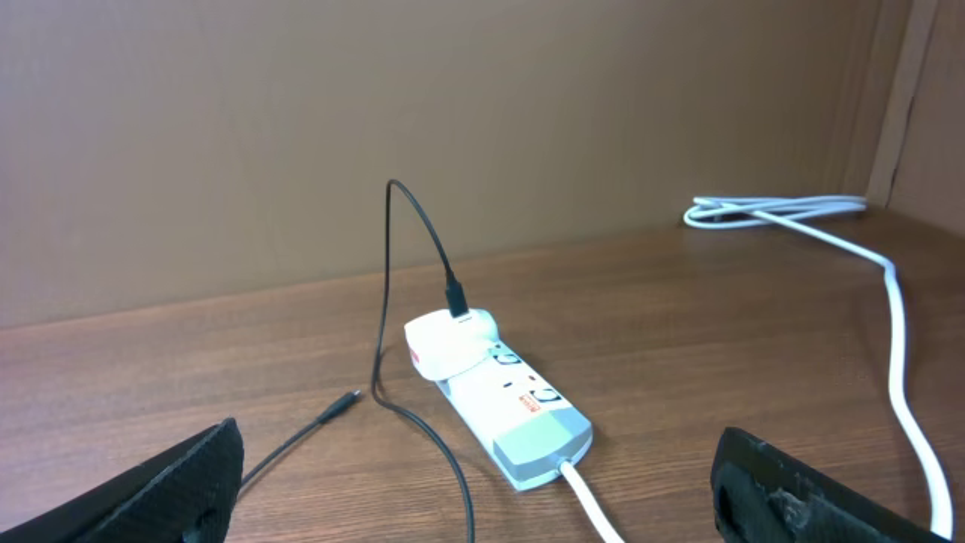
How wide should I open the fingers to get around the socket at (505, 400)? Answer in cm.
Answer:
6.5 centimeters.
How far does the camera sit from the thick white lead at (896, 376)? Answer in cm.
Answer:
33.7 centimeters.
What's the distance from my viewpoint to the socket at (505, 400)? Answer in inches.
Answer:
13.5 inches.
